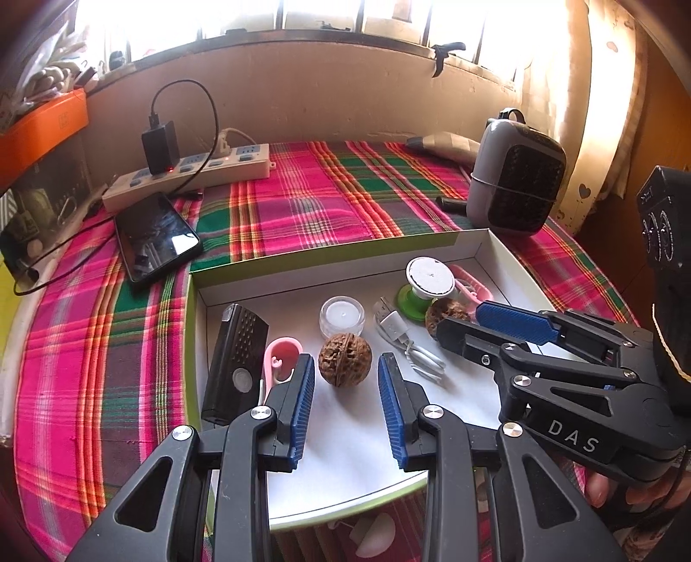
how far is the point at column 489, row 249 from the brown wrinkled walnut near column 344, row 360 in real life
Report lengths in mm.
Straight line: 169 mm.
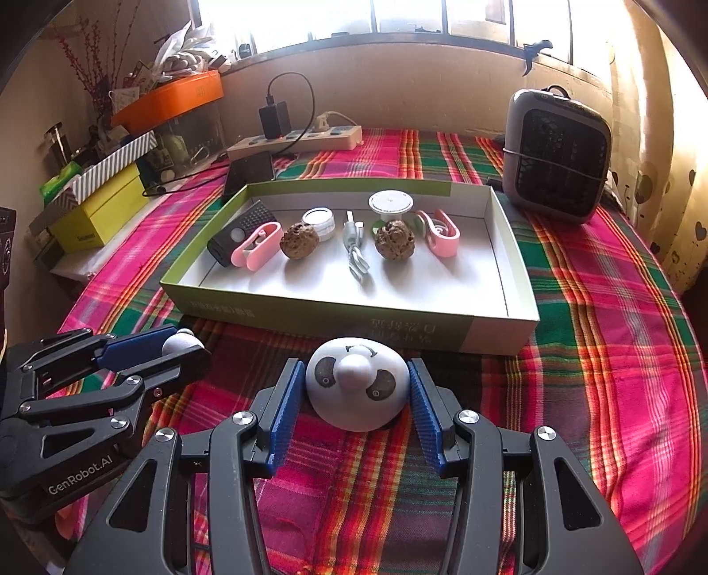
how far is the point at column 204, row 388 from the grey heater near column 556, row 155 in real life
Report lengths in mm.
Straight line: 344 mm.
